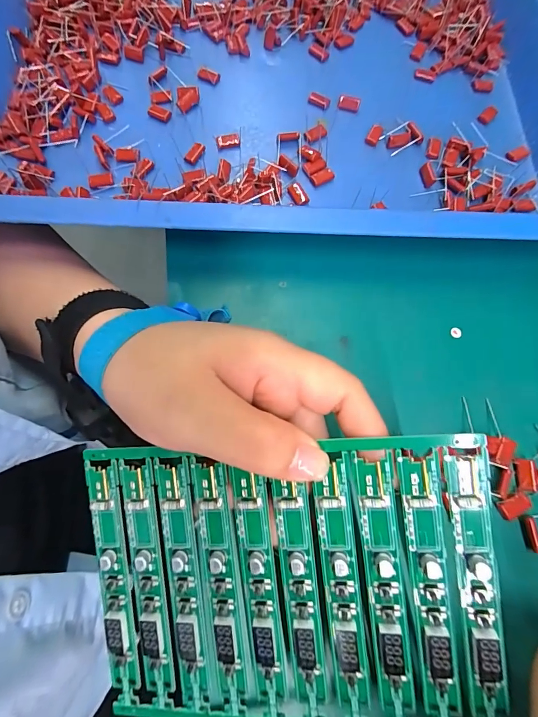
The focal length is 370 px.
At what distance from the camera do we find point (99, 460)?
174 millimetres

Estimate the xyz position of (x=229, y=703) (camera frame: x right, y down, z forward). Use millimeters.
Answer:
(-17, 145, 179)

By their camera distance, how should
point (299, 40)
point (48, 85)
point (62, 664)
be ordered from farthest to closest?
point (299, 40) > point (48, 85) > point (62, 664)

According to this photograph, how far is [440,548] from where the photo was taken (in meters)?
0.153

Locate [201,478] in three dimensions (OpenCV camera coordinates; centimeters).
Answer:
(-2.9, 4.9, 16.5)

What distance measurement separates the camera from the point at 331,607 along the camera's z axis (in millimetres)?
163

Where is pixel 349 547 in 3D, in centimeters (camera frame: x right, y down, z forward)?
(3.2, 7.3, 15.9)

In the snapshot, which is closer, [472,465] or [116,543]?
[472,465]

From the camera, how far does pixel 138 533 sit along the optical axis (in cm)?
17.5

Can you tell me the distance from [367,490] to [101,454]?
0.377 feet

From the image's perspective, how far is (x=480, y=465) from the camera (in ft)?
0.477

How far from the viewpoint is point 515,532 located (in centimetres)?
21.0

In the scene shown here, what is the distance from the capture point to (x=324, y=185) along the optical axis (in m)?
0.246

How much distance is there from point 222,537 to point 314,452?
58mm

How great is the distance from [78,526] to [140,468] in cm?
11.0

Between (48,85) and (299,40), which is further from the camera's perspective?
(299,40)

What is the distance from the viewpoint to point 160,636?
0.177 meters

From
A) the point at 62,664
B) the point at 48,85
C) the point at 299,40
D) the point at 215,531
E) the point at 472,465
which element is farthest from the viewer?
the point at 299,40

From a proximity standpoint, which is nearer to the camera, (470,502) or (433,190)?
(470,502)

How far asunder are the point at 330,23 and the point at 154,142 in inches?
6.92

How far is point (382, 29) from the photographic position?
0.285 metres

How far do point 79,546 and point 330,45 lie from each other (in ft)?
1.300

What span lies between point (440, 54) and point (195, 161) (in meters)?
0.222
